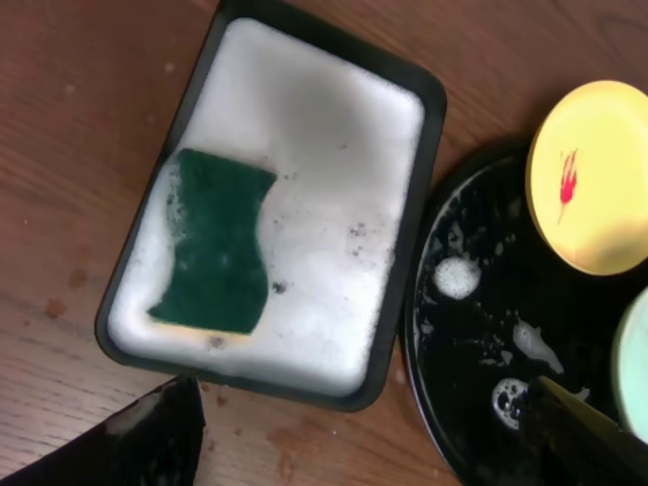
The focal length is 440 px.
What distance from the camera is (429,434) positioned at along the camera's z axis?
0.333 m

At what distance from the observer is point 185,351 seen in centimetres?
29.3

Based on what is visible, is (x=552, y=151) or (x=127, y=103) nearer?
(x=127, y=103)

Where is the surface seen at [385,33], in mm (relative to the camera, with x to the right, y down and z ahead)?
(56, -188, 389)

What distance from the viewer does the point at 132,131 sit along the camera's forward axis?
0.322m

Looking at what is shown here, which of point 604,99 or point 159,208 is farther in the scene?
point 604,99

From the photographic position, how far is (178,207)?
293 millimetres

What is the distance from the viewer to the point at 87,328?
0.299m

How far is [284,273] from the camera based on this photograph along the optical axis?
0.325 meters

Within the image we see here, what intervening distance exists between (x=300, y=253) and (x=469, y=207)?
0.162 m

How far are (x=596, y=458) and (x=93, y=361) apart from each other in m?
0.304

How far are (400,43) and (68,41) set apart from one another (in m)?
0.260

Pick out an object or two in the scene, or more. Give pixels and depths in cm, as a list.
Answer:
- green sponge [215, 257]: 29.5 cm

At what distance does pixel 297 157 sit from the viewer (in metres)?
0.339

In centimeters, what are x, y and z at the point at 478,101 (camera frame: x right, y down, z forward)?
(14.9, -13.5, 40.9)

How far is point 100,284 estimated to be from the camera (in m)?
0.304

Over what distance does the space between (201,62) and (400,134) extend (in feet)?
0.535
